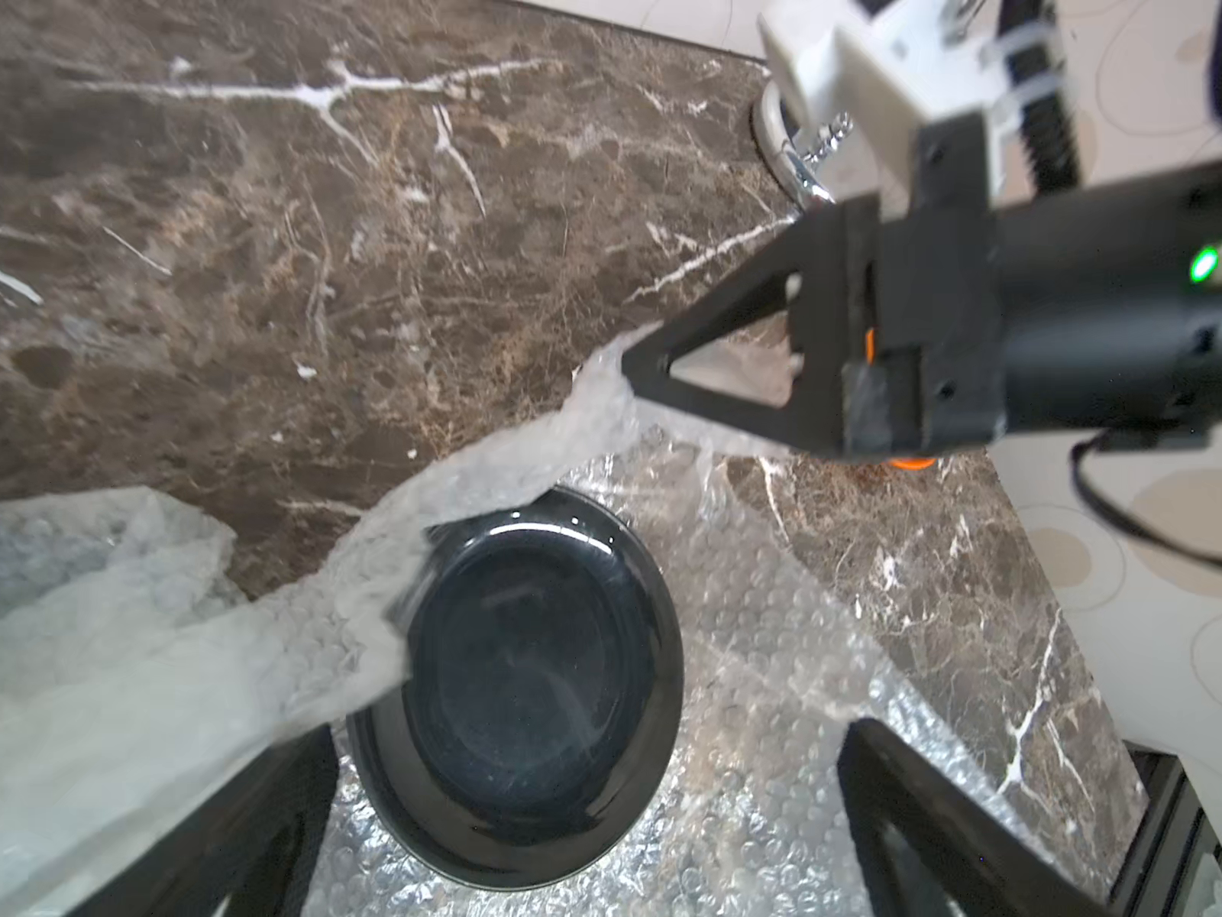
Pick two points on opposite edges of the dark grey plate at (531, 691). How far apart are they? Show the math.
Real size ≈ 12.7 cm
Edge pixels: (406, 636), (670, 755)
Size in pixels = √((670 − 406)² + (755 − 636)²) = 290 px
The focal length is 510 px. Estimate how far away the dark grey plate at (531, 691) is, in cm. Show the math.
Distance from the camera = focal length × real size ÷ size in pixels = 510 × 12.7 ÷ 290 = 22.3 cm
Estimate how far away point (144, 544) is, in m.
0.16
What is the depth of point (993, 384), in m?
0.10
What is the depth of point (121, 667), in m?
0.15
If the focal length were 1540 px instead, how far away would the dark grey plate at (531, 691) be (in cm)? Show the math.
Distance from the camera = focal length × real size ÷ size in pixels = 1540 × 12.7 ÷ 290 = 67.4 cm
